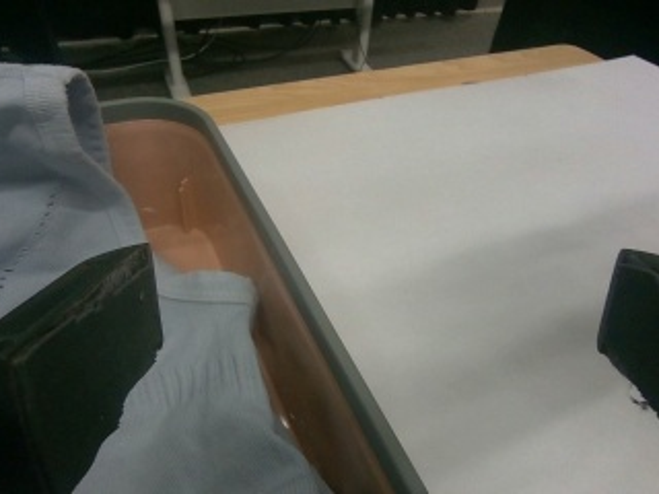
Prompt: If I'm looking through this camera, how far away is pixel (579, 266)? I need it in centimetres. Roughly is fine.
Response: 30 cm.

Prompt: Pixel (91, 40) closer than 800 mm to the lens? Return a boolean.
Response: False

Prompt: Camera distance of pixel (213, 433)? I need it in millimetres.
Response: 151 mm.

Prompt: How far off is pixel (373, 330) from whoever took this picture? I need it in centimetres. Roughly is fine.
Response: 26 cm.

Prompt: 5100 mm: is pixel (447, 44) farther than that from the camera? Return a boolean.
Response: False

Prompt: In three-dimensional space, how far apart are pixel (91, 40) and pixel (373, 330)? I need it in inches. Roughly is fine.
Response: 80 in.

